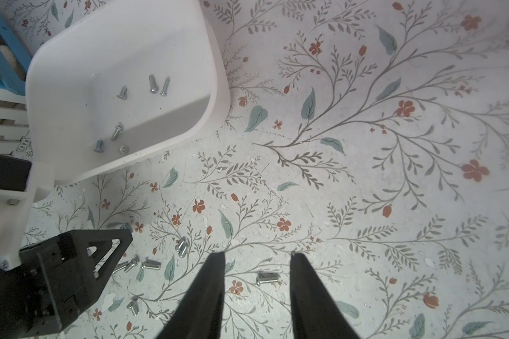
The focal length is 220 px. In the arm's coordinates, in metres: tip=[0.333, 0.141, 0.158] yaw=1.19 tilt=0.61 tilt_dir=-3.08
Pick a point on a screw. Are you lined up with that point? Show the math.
Screw: pixel (118, 127)
Where the gripper would land if lowered straight down: (297, 204)
Gap right in the picture ≈ -0.240 m
Gap up in the picture ≈ 0.085 m
Picture right, in the arm's axes = (cos(yaw), sin(yaw)) = (cos(1.19), sin(1.19)) = (0.372, 0.928)
Picture up, in the arm's axes = (-sin(yaw), cos(yaw)) = (-0.928, 0.372)
Move = gap right × picture right + gap up × picture up = -0.240 × (0.372, 0.928) + 0.085 × (-0.928, 0.372) = (-0.168, -0.191) m
Target = tip + move = (0.333, 0.141) + (-0.168, -0.191) = (0.165, -0.050) m
Distance to move = √((-0.168)² + (-0.191)²) = 0.254 m
Lined up (within 0.02 m)? 0.254 ≥ 0.02, so no
